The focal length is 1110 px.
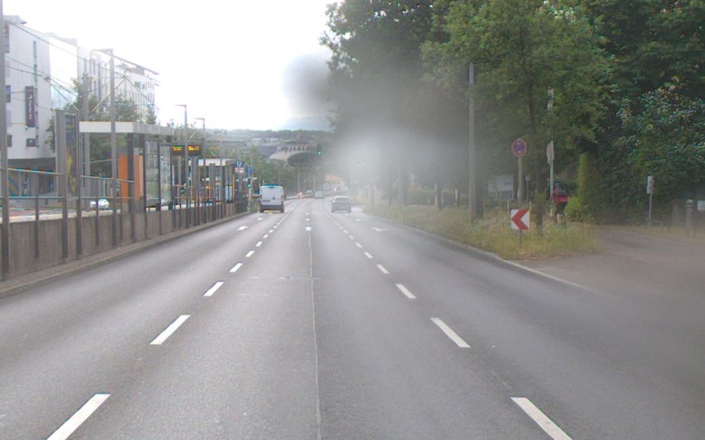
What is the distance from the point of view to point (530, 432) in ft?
24.8

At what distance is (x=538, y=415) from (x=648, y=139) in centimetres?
3602

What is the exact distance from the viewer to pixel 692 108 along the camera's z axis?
1678 inches

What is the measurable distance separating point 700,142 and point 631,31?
507 cm

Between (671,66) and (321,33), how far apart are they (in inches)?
526

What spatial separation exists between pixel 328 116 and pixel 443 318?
195 feet

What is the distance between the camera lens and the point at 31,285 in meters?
18.3

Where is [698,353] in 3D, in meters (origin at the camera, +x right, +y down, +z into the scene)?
(3.58, 1.32, 11.56)

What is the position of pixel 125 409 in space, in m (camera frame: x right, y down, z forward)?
(-1.65, 1.32, 8.07)

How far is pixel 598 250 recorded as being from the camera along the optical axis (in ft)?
100

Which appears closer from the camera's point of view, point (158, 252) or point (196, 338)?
point (196, 338)

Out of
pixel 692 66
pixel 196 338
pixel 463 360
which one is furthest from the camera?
pixel 692 66

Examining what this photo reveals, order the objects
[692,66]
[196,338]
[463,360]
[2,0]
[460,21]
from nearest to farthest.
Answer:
[463,360]
[196,338]
[2,0]
[460,21]
[692,66]

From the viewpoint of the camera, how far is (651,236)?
36127 mm

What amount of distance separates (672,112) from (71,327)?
34.0m

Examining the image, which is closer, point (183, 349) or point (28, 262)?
point (183, 349)

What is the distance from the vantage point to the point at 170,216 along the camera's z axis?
4189 centimetres

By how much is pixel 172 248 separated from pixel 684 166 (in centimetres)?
2053

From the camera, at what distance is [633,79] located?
43.8 m

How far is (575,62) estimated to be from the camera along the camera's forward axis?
32339 mm

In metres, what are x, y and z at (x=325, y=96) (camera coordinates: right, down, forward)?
(-1.83, -7.91, 73.95)

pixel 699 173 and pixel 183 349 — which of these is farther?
pixel 699 173

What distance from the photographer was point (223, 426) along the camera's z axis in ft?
24.9
